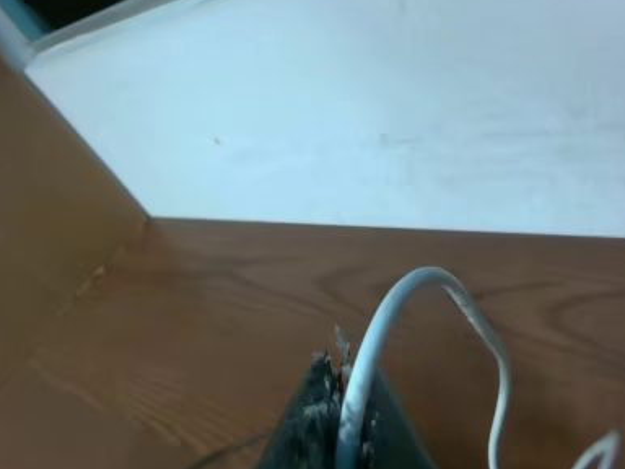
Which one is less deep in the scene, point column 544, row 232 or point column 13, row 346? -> point column 544, row 232
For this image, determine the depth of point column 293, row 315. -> around 68.6 centimeters
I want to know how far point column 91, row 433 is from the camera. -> around 70.6 centimeters
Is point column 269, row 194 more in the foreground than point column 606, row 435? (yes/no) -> no
